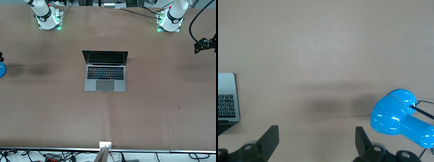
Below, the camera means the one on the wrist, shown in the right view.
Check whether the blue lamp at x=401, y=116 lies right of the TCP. Yes.
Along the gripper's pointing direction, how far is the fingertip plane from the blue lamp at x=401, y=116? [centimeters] It's 14.9 cm.
